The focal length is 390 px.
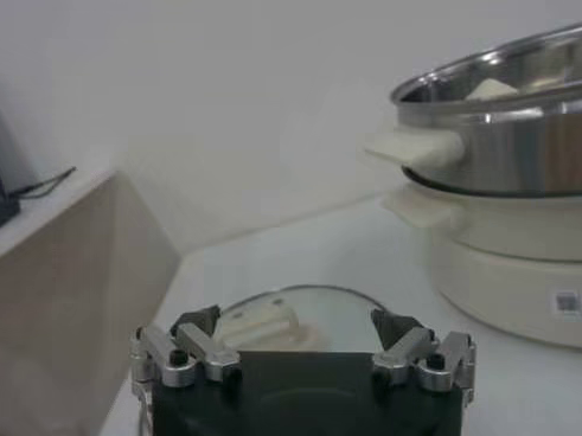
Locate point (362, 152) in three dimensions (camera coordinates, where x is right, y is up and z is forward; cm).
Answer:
(12.8, 11.9, 70.9)

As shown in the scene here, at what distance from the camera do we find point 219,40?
643 mm

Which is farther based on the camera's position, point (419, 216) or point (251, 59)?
point (251, 59)

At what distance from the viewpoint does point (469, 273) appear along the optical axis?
367mm

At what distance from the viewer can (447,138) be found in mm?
304

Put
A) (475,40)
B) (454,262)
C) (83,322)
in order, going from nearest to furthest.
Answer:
(454,262), (475,40), (83,322)

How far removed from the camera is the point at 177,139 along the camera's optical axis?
2.298ft

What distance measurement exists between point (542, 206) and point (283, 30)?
50.2 cm

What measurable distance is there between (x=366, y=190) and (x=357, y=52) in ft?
0.79

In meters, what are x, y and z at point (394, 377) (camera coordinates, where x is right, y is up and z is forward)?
(0.040, -0.062, 0.152)

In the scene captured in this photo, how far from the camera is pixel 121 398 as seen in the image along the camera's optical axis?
444mm

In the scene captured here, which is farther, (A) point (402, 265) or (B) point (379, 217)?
(B) point (379, 217)

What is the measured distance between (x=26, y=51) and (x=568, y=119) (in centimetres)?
77.6

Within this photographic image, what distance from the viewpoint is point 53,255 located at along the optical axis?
2.561 ft

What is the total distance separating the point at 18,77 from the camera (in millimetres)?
664

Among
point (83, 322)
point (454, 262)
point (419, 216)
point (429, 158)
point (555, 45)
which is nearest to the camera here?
point (429, 158)

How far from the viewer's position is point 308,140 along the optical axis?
70.1 centimetres

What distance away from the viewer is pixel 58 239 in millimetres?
767

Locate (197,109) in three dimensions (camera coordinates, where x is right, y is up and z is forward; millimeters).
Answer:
(-165, 190, 682)

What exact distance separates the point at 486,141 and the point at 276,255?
1.346ft

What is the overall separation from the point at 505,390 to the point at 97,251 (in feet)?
2.41

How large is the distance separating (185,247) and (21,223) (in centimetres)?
32.0

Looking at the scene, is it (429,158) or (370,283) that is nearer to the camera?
(429,158)
